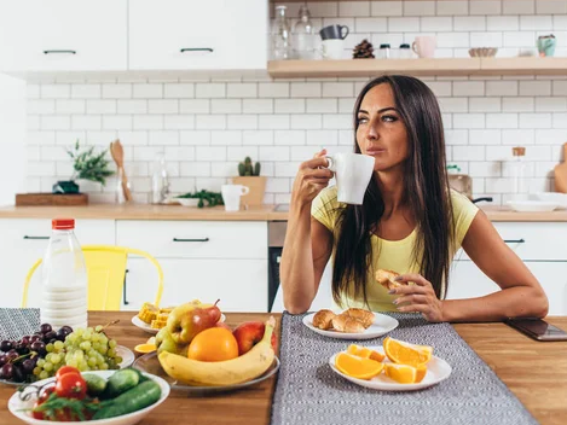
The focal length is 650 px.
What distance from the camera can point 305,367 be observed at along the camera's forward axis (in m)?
1.19

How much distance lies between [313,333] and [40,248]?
224cm

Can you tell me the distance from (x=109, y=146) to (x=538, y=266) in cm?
246

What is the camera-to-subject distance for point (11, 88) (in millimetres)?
3933

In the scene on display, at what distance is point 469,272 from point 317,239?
1328 mm

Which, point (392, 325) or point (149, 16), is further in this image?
point (149, 16)

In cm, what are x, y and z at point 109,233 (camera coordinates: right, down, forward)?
(-85, 10, 321)

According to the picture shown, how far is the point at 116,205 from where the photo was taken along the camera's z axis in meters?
3.62

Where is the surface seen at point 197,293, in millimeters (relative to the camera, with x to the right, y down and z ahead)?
(-414, 394, 3164)

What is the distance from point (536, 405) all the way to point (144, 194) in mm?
3152

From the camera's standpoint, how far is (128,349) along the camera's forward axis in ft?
4.29

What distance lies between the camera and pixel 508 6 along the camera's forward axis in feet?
11.9

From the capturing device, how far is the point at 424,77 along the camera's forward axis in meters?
3.65

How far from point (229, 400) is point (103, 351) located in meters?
0.26

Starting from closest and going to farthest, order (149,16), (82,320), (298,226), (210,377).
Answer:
(210,377) → (82,320) → (298,226) → (149,16)

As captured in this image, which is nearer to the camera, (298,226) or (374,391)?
(374,391)

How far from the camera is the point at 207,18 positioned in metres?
3.35

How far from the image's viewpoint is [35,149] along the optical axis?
12.9 ft

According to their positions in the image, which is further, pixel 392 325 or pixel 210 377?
pixel 392 325

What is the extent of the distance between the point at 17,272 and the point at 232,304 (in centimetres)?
108

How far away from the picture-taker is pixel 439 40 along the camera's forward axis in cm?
367

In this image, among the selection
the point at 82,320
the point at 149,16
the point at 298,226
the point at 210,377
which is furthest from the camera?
the point at 149,16

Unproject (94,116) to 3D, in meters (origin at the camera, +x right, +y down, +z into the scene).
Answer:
(-1.11, -0.56, 3.87)
